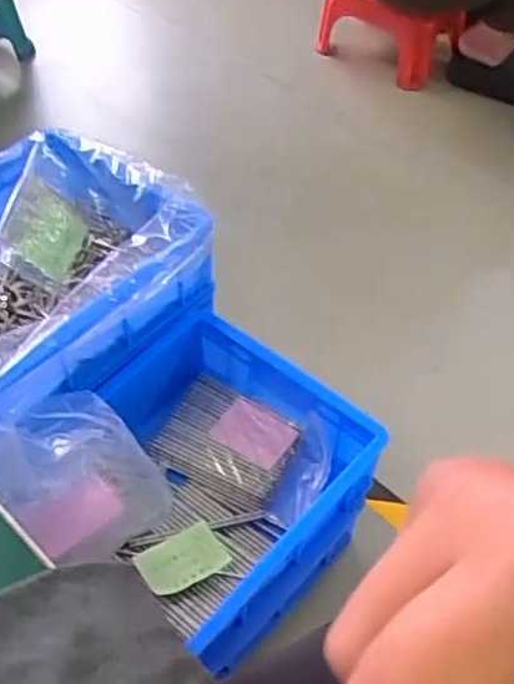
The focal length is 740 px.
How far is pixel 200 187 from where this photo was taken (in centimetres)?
158.0

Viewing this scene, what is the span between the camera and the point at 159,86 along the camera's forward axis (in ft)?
4.656

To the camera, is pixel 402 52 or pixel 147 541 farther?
pixel 402 52

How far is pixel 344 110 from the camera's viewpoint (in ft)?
5.086

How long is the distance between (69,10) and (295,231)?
2.117 feet

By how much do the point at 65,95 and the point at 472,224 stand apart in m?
0.886

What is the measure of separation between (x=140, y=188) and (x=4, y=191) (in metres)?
0.177

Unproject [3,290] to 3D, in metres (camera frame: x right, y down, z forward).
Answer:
(-0.305, -0.059, 0.898)

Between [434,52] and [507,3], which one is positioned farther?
[434,52]

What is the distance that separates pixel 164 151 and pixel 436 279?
0.643 metres

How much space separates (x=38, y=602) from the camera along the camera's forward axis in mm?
169

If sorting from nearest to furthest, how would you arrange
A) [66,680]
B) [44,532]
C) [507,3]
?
1. [66,680]
2. [44,532]
3. [507,3]

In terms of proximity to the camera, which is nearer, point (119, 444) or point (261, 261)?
point (119, 444)

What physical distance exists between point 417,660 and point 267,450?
760 mm

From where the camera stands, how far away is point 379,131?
61.96 inches

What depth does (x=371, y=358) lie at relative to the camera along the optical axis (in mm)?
1776

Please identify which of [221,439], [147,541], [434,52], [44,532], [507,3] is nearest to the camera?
[44,532]

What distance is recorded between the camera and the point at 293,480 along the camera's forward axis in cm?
86.7

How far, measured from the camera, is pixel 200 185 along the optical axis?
156.7 cm

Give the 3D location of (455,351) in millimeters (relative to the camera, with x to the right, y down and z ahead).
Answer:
(472, 29, 1769)

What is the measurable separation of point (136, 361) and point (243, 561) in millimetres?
272

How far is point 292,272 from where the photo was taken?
1.681 metres

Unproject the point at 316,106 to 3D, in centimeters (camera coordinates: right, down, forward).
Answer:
(11.7, -46.1, 153.8)
